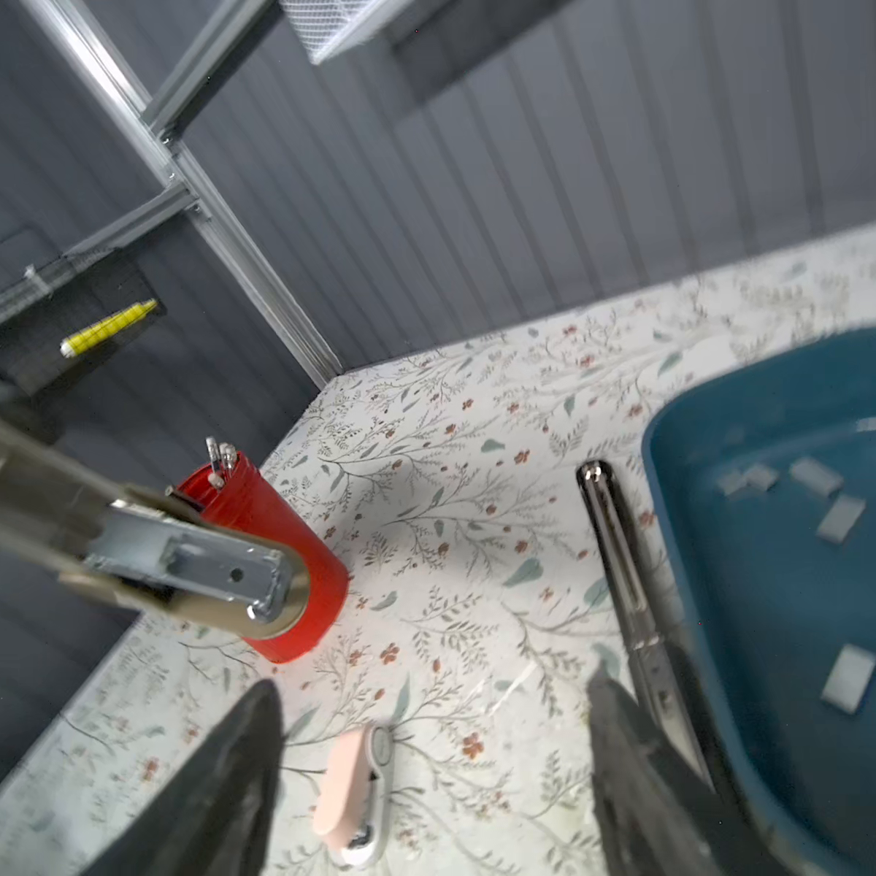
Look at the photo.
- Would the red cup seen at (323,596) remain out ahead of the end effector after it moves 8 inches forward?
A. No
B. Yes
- B
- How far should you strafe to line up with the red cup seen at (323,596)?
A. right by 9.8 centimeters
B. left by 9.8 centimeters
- B
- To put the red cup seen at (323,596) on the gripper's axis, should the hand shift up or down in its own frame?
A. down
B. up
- A
